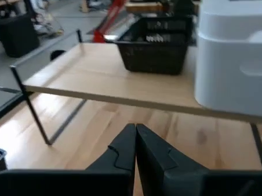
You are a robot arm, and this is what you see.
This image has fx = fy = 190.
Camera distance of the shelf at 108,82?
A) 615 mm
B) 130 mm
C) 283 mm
C

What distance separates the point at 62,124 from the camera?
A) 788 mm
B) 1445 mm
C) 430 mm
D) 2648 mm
C

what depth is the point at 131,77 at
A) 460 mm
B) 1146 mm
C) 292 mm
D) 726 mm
C

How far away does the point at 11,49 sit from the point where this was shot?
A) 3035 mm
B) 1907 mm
A

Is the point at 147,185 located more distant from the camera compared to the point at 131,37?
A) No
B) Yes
A

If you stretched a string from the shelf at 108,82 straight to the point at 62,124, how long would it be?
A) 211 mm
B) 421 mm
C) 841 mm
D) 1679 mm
A

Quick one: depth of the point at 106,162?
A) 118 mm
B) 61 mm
B

